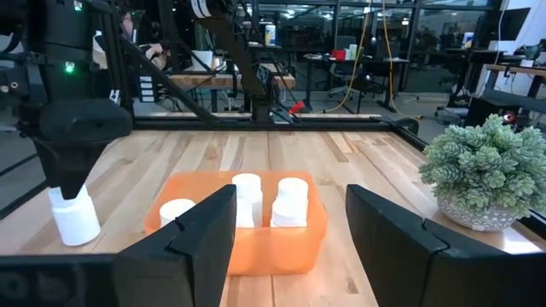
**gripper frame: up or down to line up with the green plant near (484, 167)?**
You'd move down.

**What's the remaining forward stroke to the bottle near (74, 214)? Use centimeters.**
About 17.9 cm, forward only.

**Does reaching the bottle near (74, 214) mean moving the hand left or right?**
Looks like left.

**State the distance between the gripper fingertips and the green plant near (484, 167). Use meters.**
About 0.322 m.

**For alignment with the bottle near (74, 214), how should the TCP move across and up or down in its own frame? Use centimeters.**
You'd move 24.0 cm to the left and 12.5 cm down.

